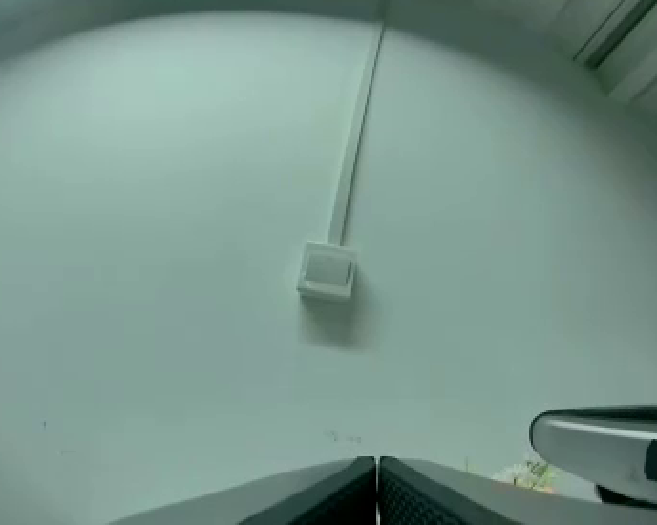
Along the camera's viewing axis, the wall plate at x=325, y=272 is 45.8 cm out.
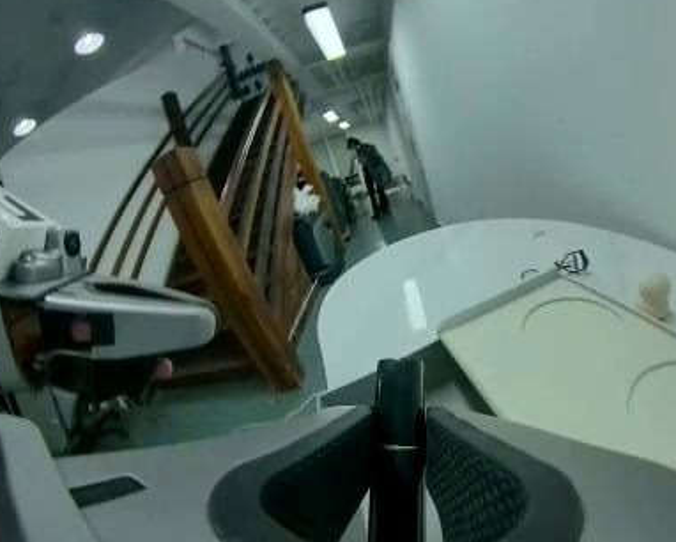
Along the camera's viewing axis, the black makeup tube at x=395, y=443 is 9.8 cm out.
